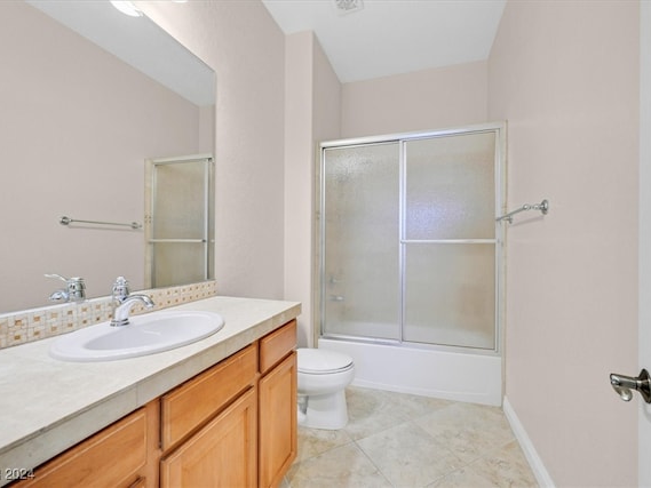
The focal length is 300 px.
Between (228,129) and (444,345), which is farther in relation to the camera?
(444,345)

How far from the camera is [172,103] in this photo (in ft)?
4.77

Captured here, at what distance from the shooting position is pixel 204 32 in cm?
161

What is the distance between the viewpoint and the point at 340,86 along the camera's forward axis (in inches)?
122

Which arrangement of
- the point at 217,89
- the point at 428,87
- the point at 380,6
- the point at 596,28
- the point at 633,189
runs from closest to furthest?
the point at 633,189
the point at 596,28
the point at 217,89
the point at 380,6
the point at 428,87

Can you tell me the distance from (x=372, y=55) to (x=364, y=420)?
290 centimetres

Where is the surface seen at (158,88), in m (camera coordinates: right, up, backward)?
(-0.74, 0.70, -1.37)

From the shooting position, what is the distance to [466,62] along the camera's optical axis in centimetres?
269

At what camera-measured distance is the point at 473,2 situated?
2.01 metres

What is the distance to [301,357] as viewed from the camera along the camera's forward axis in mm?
1901

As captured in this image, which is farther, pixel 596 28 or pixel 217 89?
pixel 217 89

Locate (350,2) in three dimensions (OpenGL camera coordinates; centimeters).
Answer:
(18, 165, -203)

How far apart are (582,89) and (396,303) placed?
1.78 m

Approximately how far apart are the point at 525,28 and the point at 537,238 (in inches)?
45.2

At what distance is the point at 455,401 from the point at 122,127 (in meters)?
2.50

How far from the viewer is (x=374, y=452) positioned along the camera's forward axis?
1.60m

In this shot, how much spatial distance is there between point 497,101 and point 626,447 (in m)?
2.31

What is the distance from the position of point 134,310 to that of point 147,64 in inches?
41.2

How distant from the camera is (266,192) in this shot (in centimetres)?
213

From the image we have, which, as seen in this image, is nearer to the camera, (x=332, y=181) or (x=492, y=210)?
(x=492, y=210)

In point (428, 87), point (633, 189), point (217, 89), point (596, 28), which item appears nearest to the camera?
point (633, 189)

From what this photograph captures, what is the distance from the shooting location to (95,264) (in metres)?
1.13

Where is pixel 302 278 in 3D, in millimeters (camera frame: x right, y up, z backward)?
(-174, -272, -2368)
